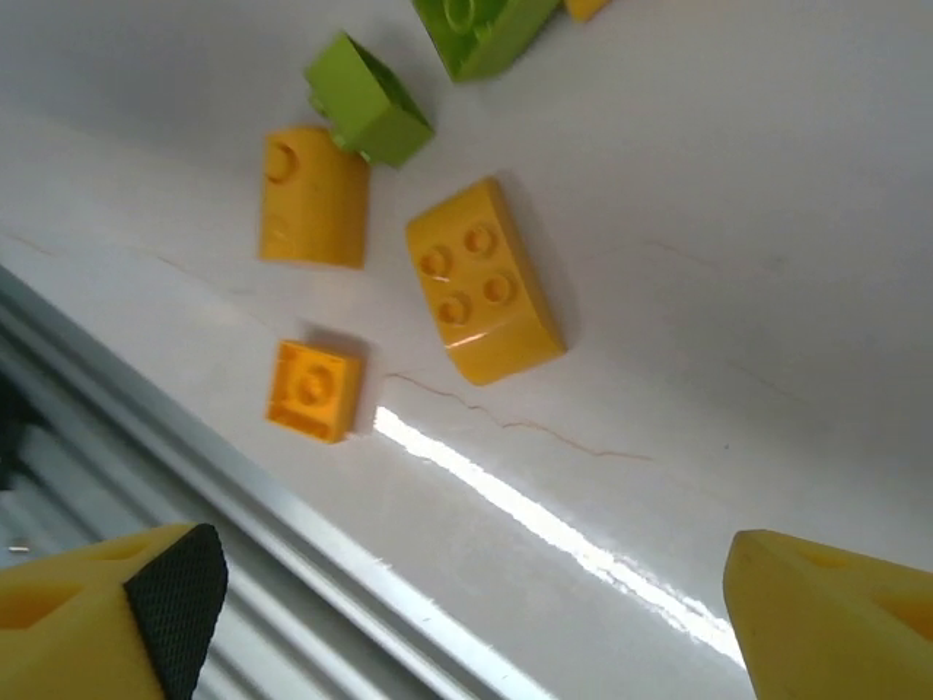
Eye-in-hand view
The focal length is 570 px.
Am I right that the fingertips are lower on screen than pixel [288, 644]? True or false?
False

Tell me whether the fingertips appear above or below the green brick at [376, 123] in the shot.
Below

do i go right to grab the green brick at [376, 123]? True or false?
False

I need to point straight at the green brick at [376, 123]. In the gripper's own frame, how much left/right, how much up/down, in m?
0.029 metres to the left; 0.056 metres up

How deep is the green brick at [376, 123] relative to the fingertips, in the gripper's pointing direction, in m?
0.120 metres

